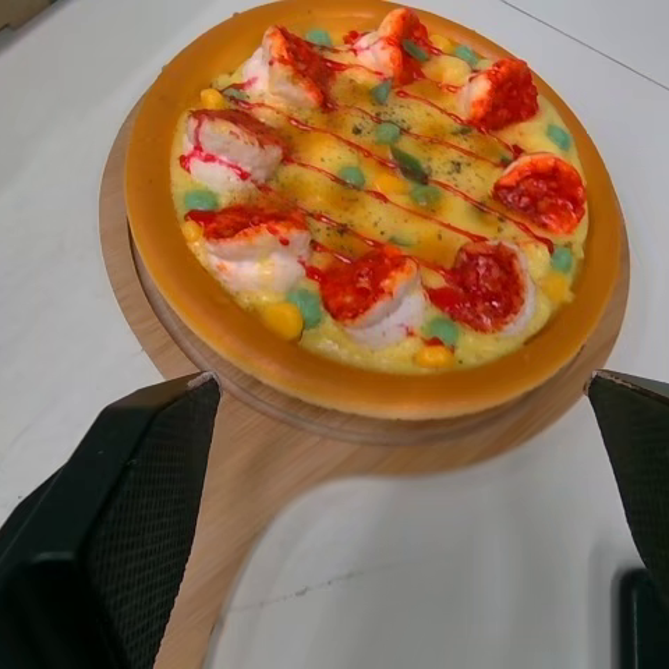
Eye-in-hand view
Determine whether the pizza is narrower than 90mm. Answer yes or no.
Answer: No.
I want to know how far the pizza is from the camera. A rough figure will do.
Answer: It's 176mm away.
